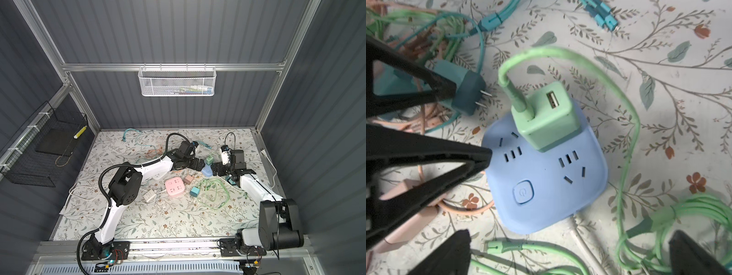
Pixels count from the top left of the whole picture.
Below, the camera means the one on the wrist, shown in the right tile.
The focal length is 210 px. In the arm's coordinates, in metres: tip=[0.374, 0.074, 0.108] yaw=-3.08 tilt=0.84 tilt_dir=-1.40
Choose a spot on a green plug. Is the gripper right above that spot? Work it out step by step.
Green plug: pixel (547, 117)
Where the gripper would land: (579, 226)
Offset right in the image ≈ -0.016 m
Offset up in the image ≈ 0.065 m
Image right, in the arm's axes = (cos(yaw), sin(yaw)) = (cos(-3.08), sin(-3.08)) = (-0.998, -0.062)
Image up, in the arm's axes = (-sin(yaw), cos(yaw)) = (0.062, -0.998)
Move = offset right * image right + offset up * image up = -0.016 * (-0.998, -0.062) + 0.065 * (0.062, -0.998) = (0.020, -0.064) m
Goal = tip + move = (0.374, 0.074) + (0.020, -0.064) = (0.394, 0.010) m
Length of the move = sqrt(0.020^2 + (-0.064)^2) = 0.067 m
Lined up (within 0.02 m)? 0.067 >= 0.02, so no
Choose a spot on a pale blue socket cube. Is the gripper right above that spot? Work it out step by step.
Pale blue socket cube: pixel (547, 189)
Where the gripper would land: (579, 226)
Offset right in the image ≈ -0.025 m
Offset up in the image ≈ 0.027 m
Image right, in the arm's axes = (cos(yaw), sin(yaw)) = (cos(-3.08), sin(-3.08)) = (-0.998, -0.062)
Image up, in the arm's axes = (-sin(yaw), cos(yaw)) = (0.062, -0.998)
Move = offset right * image right + offset up * image up = -0.025 * (-0.998, -0.062) + 0.027 * (0.062, -0.998) = (0.027, -0.025) m
Goal = tip + move = (0.374, 0.074) + (0.027, -0.025) = (0.401, 0.049) m
Length of the move = sqrt(0.027^2 + (-0.025)^2) = 0.037 m
Lined up (within 0.02 m)? 0.037 >= 0.02, so no
